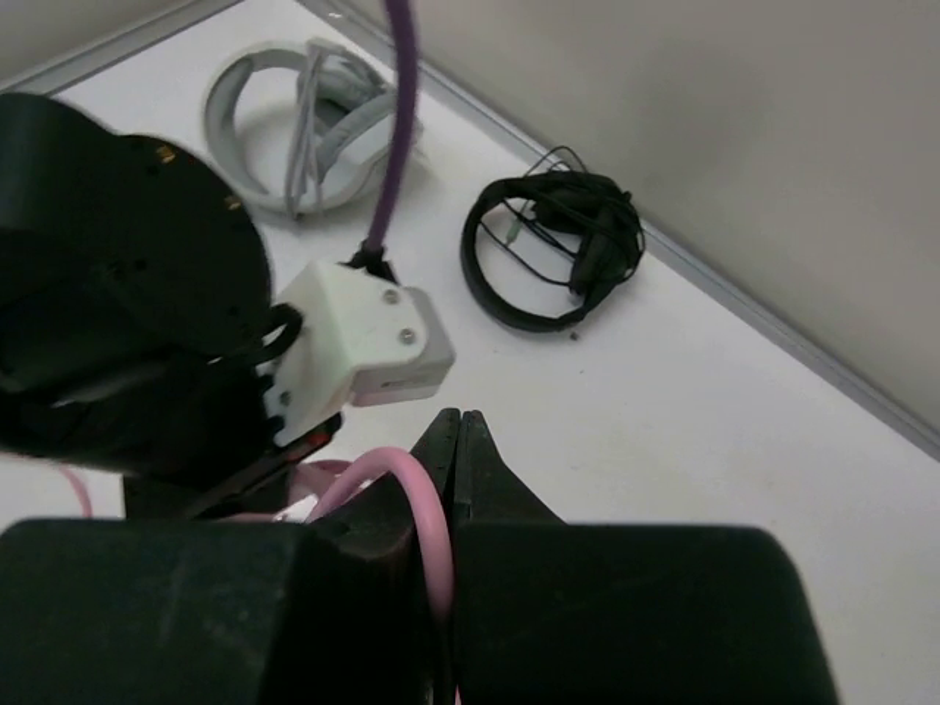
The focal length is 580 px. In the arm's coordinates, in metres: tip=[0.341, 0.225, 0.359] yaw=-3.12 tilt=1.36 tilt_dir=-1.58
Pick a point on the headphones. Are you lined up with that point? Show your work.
Headphones: at (338, 154)
Where the gripper would land if it went straight down: (408, 576)
Offset right in the picture ≈ -0.091 m
Offset up in the picture ≈ 0.344 m
Picture right, in the arm's axes = (cos(yaw), sin(yaw)) = (cos(-3.12), sin(-3.12)) = (-1.000, -0.022)
Picture up, in the arm's axes = (-sin(yaw), cos(yaw)) = (0.022, -1.000)
Move = offset right * picture right + offset up * picture up = -0.091 * (-1.000, -0.022) + 0.344 * (0.022, -1.000) = (0.099, -0.342) m
New position = tip + move = (0.341, 0.225) + (0.099, -0.342) = (0.440, -0.117) m
Distance to move = sqrt(0.099^2 + (-0.342)^2) = 0.356 m
Lined up (within 0.02 m)? 0.356 >= 0.02, so no
